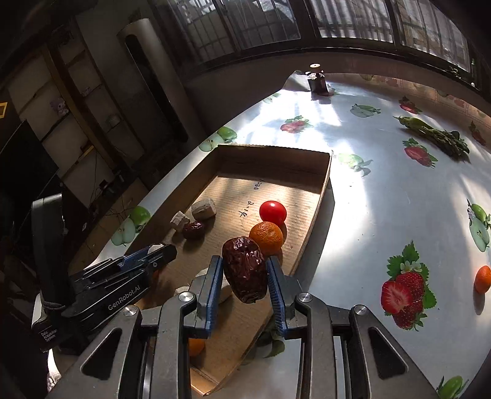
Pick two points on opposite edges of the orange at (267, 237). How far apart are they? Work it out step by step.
Real span: about 3.6 cm
Edges: (257, 223), (278, 251)
Span in the image = sqrt((278 - 257)^2 + (251 - 223)^2) = 35 px
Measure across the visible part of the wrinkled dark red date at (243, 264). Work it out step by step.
Real span: about 4.4 cm
Edges: (231, 238), (259, 299)
Span in the image = sqrt((259 - 231)^2 + (299 - 238)^2) = 67 px
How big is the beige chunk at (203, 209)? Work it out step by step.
Real span: about 3.3 cm
Edges: (192, 213), (215, 205)
Span in the image = sqrt((215 - 192)^2 + (213 - 205)^2) = 24 px
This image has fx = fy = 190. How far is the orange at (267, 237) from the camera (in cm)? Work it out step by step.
Depth = focal length * real span / span in the image = 190 * 3.6 / 35 = 19.5 cm
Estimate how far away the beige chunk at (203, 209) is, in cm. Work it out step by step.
Depth = focal length * real span / span in the image = 190 * 3.3 / 24 = 26.1 cm
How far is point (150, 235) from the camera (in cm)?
25.9
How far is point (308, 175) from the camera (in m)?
0.261
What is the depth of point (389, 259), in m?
0.150
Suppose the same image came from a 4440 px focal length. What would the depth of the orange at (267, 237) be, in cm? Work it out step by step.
Depth = focal length * real span / span in the image = 4440 * 3.6 / 35 = 456.7 cm
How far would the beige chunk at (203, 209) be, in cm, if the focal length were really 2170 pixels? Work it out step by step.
Depth = focal length * real span / span in the image = 2170 * 3.3 / 24 = 298.4 cm
